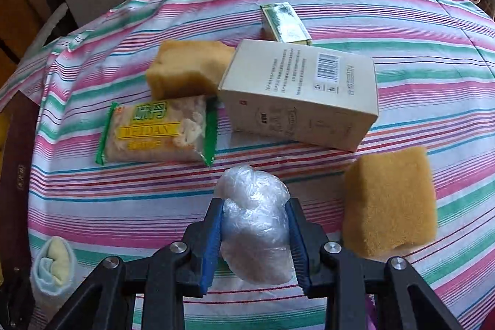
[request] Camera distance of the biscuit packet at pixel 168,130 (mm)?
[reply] Looks like 162mm.
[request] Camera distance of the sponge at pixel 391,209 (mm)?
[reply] Looks like 105mm.
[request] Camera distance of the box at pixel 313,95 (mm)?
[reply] Looks like 125mm.
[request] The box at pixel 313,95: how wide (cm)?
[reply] Around 6.7cm, I'd say.
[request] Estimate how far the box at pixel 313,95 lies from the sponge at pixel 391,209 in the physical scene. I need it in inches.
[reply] I'd say 3.1in.
